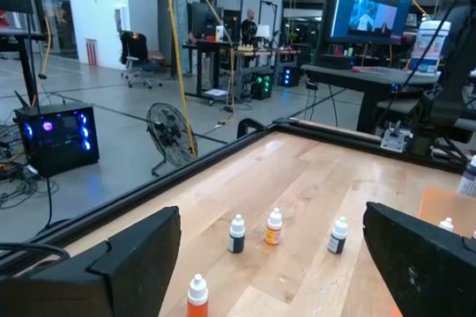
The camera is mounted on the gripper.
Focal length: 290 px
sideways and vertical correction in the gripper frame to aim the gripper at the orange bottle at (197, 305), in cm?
5.2 centimeters left, 15.3 centimeters down.
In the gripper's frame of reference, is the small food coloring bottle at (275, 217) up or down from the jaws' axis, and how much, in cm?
13.4 centimeters down.
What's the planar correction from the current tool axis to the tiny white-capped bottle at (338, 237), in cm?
10.8 centimeters right, 15.5 centimeters down.
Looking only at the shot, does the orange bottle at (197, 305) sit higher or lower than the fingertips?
Lower.
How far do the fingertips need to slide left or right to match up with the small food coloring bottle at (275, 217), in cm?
2.9 centimeters right.
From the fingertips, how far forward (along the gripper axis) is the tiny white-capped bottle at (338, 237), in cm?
20.6 centimeters.
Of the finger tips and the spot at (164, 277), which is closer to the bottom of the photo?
The spot at (164, 277).
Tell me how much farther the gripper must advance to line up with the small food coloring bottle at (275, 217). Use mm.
220 millimeters.
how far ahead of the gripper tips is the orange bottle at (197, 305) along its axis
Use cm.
9.9 centimeters.
